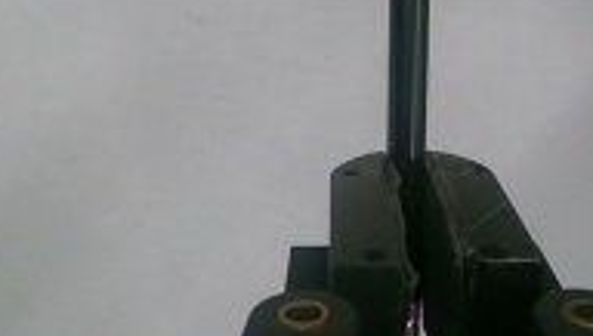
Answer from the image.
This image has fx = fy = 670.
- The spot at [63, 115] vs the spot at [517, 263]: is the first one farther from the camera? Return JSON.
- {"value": true}
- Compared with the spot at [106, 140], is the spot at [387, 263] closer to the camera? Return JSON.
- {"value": true}
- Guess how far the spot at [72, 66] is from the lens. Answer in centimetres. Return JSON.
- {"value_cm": 20.4}
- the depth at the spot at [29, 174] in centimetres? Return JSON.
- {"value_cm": 19.1}
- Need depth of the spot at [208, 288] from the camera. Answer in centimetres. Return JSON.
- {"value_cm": 19.1}
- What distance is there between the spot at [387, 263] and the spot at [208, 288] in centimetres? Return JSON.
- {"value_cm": 12.2}
